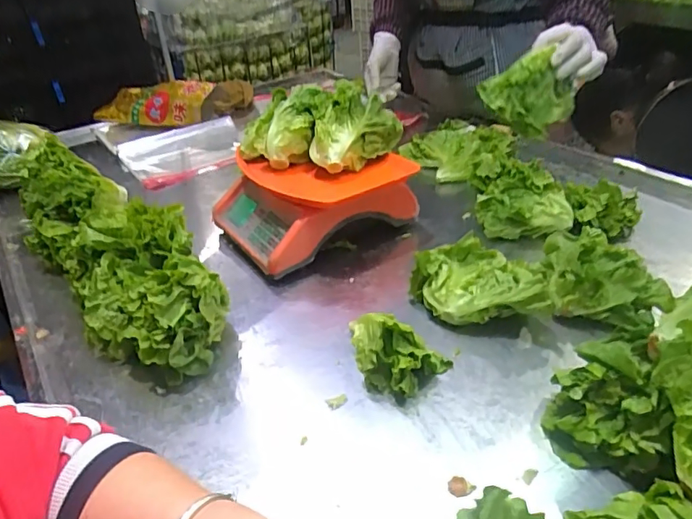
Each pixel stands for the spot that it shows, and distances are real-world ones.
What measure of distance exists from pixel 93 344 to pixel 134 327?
9.9cm

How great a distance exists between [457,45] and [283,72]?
5.102ft

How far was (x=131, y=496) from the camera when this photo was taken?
0.905ft

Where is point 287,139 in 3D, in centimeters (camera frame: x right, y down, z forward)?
(-9.9, -20.1, 89.0)

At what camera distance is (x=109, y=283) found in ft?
2.357

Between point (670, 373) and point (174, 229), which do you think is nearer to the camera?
point (670, 373)

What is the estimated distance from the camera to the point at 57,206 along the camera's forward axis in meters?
0.909

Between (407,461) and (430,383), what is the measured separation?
113 millimetres

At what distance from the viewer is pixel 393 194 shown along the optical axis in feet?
2.878

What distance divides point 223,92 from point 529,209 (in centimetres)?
104.3

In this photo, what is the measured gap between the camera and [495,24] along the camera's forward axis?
1153 millimetres

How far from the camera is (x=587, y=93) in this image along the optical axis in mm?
1733

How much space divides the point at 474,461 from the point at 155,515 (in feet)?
1.216

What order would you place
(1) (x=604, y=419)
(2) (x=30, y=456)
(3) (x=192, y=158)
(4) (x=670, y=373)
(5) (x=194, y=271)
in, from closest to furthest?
(2) (x=30, y=456)
(4) (x=670, y=373)
(1) (x=604, y=419)
(5) (x=194, y=271)
(3) (x=192, y=158)

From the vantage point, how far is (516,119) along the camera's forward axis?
0.869m

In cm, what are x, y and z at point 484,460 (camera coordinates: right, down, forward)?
(14.6, 21.2, 54.3)

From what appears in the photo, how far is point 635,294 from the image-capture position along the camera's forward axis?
26.89 inches

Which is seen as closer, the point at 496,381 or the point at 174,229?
the point at 496,381

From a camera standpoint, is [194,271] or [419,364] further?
[194,271]

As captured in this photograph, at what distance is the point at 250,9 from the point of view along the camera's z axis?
2.250m

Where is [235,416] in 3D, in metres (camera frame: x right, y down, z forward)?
(-0.131, 0.186, 0.607)

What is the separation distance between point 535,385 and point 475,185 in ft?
1.736

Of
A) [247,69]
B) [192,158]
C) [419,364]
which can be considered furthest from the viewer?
[247,69]
